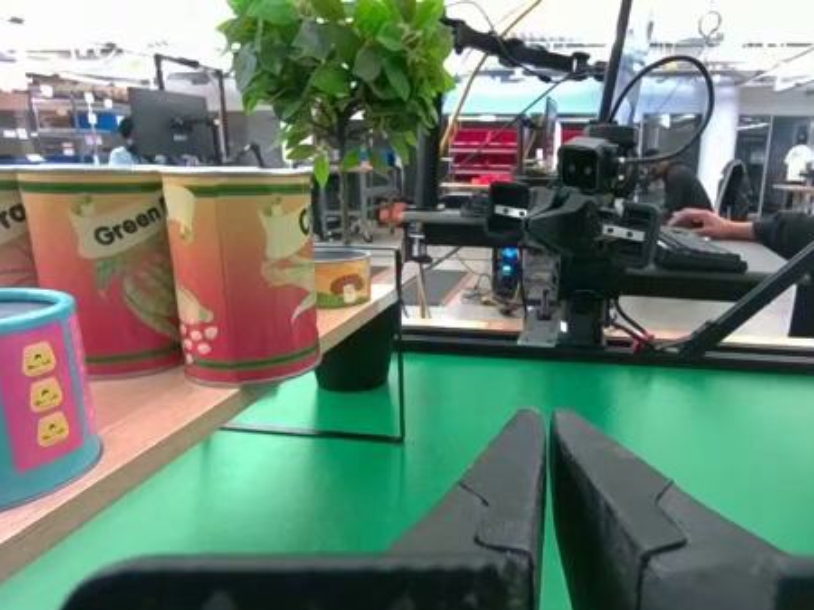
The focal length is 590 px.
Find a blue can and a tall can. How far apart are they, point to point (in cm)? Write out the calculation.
Blue can: at (4, 435), depth ≈ 17.0 cm
Tall can: at (237, 209), depth ≈ 25.4 cm
Offset in the image plane ≈ 9.0 cm
Depth offset = 25.4 − 17.0 = 8.4 cm
Total distance = √(offset in the image plane² + depth offset²) = √(9.0² + 8.4²) = 12.3 cm
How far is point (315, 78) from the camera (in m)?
0.500
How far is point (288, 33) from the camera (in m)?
0.500
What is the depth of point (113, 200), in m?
0.264
